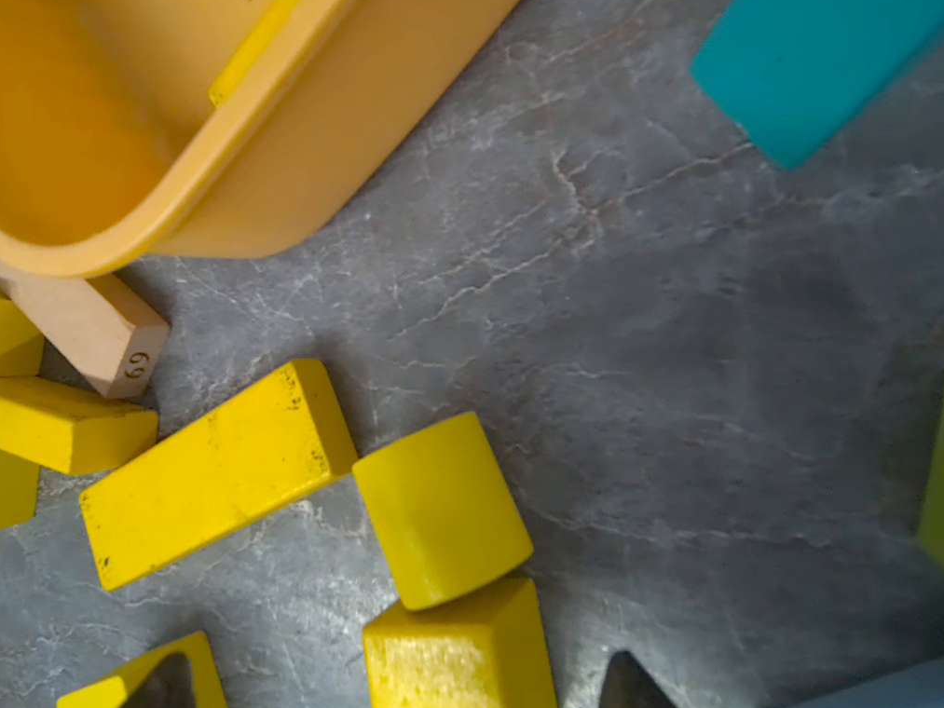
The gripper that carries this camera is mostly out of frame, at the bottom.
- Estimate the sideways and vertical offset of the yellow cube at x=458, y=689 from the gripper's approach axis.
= 1.2 centimetres right, then 2.1 centimetres down
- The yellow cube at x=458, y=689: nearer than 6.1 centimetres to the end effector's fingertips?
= yes
